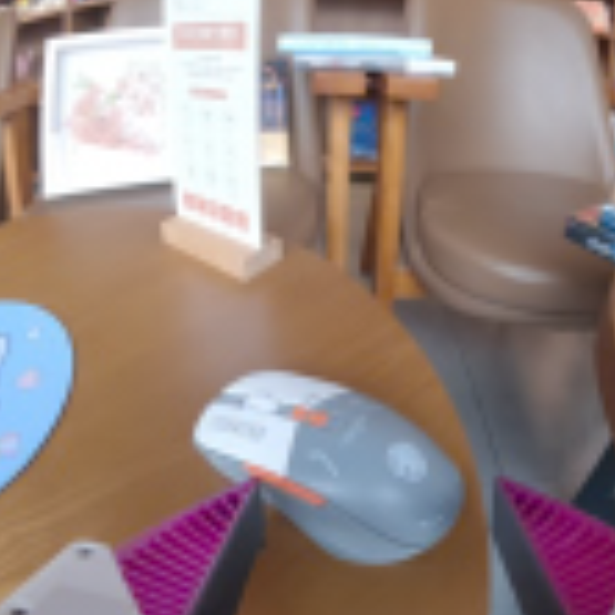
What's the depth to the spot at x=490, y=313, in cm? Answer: 60.8
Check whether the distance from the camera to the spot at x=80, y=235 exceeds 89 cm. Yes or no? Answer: No
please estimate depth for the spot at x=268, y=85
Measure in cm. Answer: 82.8
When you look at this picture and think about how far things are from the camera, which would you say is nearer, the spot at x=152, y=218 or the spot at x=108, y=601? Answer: spot at x=108, y=601
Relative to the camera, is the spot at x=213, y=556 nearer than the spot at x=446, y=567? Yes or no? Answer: Yes
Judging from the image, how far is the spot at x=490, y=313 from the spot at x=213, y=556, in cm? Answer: 56.8
